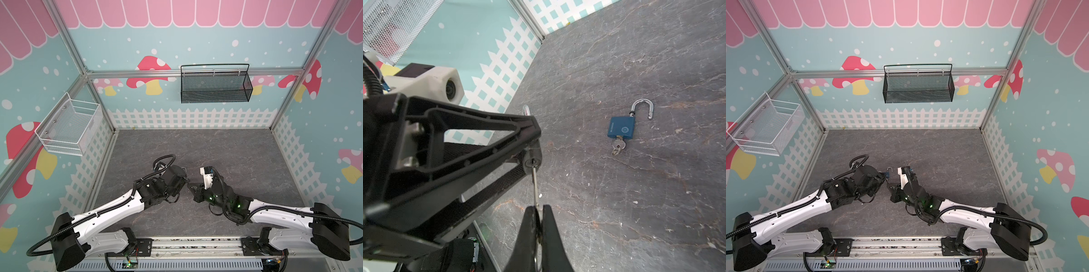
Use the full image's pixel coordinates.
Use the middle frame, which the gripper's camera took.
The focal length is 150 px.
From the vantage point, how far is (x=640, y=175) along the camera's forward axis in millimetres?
228

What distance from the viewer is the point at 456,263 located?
29.9 centimetres

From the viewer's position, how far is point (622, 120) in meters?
0.27

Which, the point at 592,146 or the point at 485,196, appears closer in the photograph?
the point at 485,196

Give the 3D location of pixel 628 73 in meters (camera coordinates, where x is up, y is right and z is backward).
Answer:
(0.120, 0.172, -0.313)

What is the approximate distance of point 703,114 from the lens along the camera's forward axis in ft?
0.70

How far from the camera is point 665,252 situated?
0.600 ft

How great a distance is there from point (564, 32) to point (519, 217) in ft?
1.98

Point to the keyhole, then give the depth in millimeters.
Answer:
(532, 161), 110 millimeters

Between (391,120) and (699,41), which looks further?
(699,41)

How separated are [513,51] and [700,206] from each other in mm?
726

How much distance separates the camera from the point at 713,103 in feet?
0.69

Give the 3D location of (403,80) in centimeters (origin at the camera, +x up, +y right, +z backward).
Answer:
(4.3, -11.8, -12.1)

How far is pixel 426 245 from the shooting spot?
8.5 cm

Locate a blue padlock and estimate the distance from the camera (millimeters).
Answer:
[621,127], 262 millimeters

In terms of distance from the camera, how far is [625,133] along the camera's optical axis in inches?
10.00

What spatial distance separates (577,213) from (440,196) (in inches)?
9.44

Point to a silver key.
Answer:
[535,186]

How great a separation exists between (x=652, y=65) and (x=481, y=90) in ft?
1.84

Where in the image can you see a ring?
(616, 153)

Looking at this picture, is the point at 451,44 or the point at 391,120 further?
the point at 451,44
